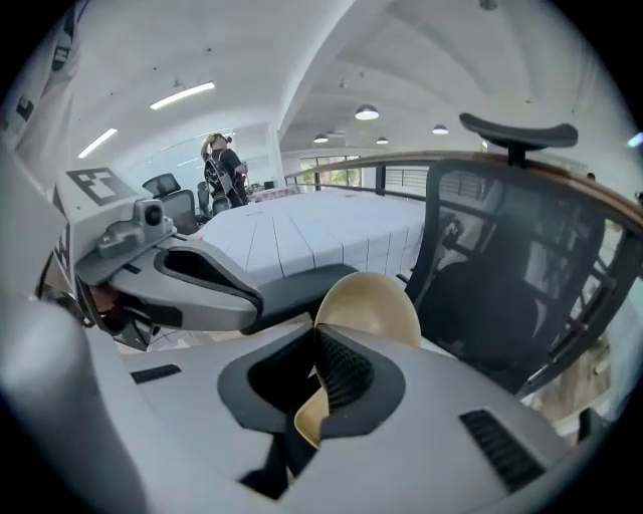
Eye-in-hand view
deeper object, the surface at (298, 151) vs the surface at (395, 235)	the surface at (298, 151)
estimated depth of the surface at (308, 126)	467 centimeters
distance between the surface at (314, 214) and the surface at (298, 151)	627 centimeters
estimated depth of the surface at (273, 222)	57 centimeters
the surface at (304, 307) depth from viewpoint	24 centimeters
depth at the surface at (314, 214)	60 centimeters
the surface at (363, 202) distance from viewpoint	71 centimeters
